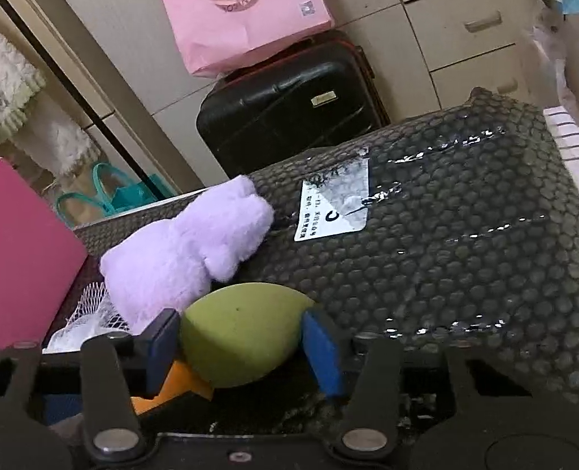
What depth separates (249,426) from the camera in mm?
149

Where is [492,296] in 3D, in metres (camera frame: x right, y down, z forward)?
(0.077, 0.023, 0.145)

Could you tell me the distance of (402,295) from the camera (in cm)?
16.5

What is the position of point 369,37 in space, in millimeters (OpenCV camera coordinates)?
(195, -452, 889)

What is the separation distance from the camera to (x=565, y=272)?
0.135 meters

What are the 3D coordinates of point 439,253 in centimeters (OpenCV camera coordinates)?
(6.3, 0.8, 16.9)

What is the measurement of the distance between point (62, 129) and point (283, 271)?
1221 mm

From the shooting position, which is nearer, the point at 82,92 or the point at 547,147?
the point at 547,147

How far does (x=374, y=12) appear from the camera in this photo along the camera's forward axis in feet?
2.771

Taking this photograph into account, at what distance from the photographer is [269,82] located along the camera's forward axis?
2.538 feet

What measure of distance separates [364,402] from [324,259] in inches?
5.02

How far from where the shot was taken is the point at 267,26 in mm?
738

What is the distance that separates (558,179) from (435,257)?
7.4 cm

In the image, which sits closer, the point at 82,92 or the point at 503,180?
the point at 503,180

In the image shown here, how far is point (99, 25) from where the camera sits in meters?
0.869

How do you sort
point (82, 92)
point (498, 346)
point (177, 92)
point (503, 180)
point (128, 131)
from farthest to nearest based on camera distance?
point (128, 131)
point (82, 92)
point (177, 92)
point (503, 180)
point (498, 346)

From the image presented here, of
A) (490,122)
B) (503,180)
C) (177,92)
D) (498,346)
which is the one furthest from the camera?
(177,92)

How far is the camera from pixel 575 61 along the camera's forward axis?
0.731 metres

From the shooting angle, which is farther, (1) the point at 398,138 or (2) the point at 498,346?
(1) the point at 398,138

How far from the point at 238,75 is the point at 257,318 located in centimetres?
80.0

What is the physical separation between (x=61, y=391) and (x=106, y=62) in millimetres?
1320

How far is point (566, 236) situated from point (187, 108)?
1.020 meters

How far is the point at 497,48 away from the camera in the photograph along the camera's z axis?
87.4cm
